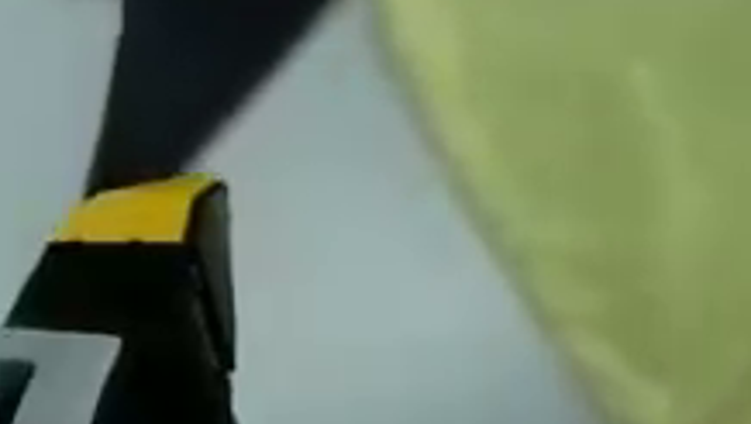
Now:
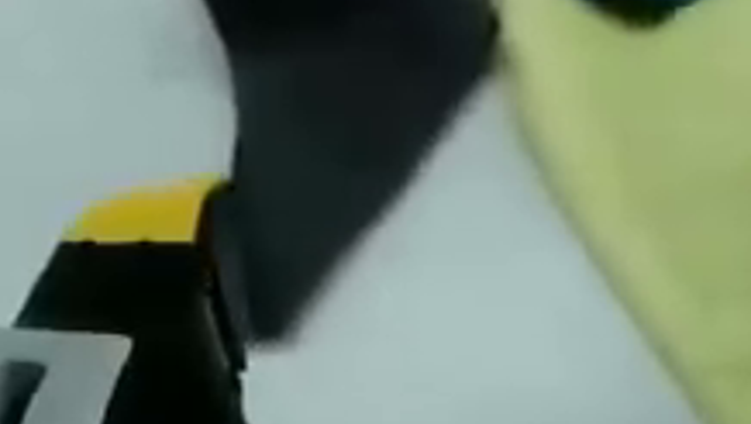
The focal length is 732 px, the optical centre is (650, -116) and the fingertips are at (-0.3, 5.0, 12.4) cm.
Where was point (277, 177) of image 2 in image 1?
[149, 74]
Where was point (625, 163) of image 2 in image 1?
[474, 62]
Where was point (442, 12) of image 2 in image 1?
out of view
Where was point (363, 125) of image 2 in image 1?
[230, 26]
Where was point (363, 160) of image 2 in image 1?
[227, 56]
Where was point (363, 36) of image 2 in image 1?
out of view
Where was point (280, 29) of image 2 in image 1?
out of view
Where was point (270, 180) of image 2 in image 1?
[145, 76]
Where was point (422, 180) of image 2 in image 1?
[281, 75]
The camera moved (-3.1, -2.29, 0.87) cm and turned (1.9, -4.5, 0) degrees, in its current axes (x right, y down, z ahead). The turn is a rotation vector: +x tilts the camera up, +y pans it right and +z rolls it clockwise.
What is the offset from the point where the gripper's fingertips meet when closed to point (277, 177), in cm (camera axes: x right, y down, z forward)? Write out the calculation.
In image 1: (149, 74)
Lens distortion: too large to triangulate
Estimated depth: about 19.6 cm
Right of the camera: about -11.8 cm
Down from the camera: about 9.3 cm
From the fingertips = (right, down, depth) - fingertips = (-11.8, 9.3, 19.6) - (-0.3, 5.0, 12.4) = (-11.5, 4.3, 7.2) cm
If I closed now, would that point be between the fingertips? no
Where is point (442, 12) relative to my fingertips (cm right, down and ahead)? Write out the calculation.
In image 1: out of view, so can't triangulate
Estimated depth: about 24.8 cm
Right of the camera: about -7.3 cm
Down from the camera: about 4.5 cm
From the fingertips = (right, down, depth) - fingertips = (-7.3, 4.5, 24.8) - (-0.3, 5.0, 12.4) = (-7.0, -0.5, 12.4) cm
If I closed now, would that point be between the fingertips? no
